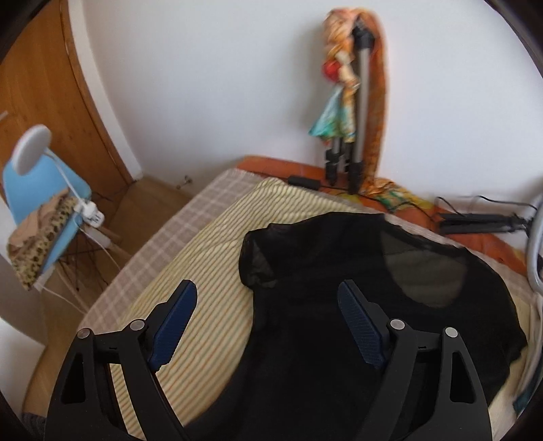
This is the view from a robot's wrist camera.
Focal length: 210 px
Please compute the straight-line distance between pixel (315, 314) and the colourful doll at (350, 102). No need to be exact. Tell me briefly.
Straight-line distance, pixel (315, 314) to the colourful doll at (350, 102): 12 inches.
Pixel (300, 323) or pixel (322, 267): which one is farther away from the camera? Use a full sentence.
In this photo, of pixel (300, 323) and pixel (322, 267), the more distant one is pixel (322, 267).
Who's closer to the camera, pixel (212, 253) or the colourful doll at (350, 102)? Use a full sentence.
Of pixel (212, 253) and the colourful doll at (350, 102), the lower depth value goes to the colourful doll at (350, 102).
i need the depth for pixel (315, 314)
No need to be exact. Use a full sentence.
Pixel (315, 314) has a depth from the camera of 9 inches.
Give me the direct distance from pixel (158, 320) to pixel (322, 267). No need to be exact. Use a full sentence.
Measured point to point, pixel (158, 320) and pixel (322, 267) are 9 inches apart.
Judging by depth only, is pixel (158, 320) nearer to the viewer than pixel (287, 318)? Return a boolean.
True
